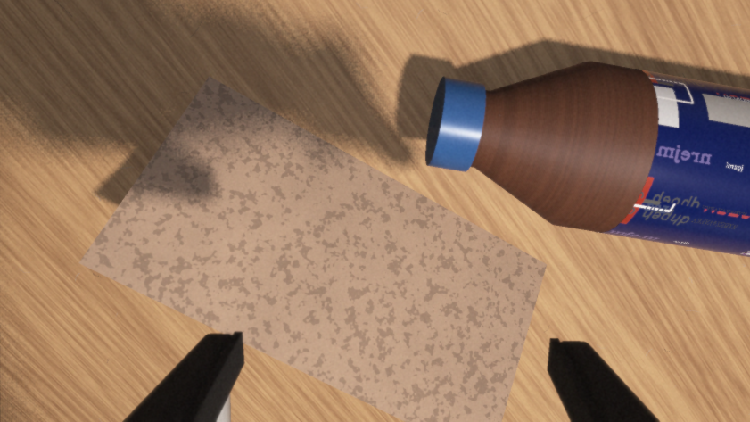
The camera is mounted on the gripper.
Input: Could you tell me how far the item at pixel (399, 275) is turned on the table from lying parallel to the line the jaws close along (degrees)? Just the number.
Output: 30
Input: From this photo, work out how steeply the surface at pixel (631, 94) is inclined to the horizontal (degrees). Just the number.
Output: 45
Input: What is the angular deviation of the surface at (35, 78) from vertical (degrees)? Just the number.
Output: 90
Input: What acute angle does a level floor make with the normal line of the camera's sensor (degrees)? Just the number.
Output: 74
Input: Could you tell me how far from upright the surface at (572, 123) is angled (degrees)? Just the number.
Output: 56
